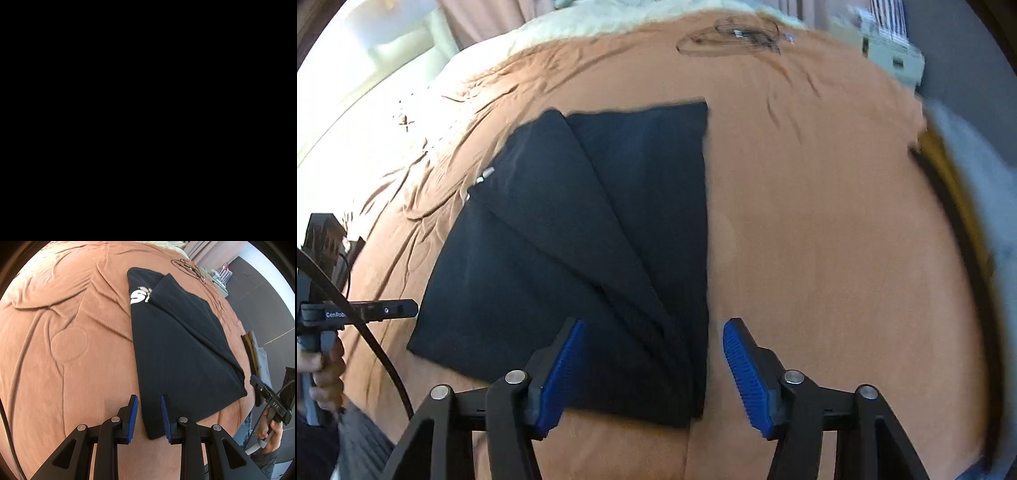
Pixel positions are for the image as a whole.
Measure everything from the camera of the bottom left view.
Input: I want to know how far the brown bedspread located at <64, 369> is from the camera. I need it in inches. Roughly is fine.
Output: 4 in
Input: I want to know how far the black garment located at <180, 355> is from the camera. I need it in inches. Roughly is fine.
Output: 7 in
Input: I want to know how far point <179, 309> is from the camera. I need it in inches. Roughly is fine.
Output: 8 in
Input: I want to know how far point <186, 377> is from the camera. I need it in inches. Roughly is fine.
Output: 6 in
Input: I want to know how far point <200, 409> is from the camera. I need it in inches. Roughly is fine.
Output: 6 in
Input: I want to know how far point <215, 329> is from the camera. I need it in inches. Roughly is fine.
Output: 9 in
